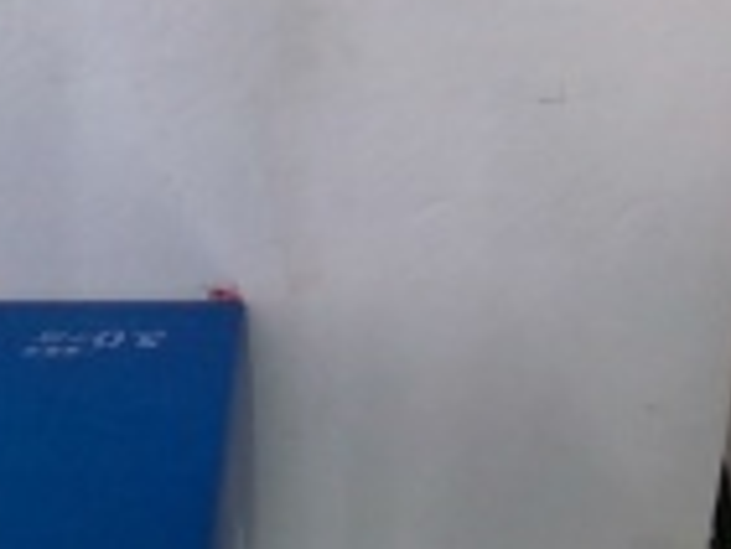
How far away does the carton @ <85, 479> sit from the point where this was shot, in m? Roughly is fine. 0.22 m from the camera.
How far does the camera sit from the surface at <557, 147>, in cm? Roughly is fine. That's 30 cm.
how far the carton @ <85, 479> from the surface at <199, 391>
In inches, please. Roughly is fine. I'd say 2 in.
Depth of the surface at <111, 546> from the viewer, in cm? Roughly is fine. Roughly 19 cm from the viewpoint.
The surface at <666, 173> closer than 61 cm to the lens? yes
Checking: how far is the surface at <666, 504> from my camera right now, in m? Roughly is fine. I'd say 0.34 m.
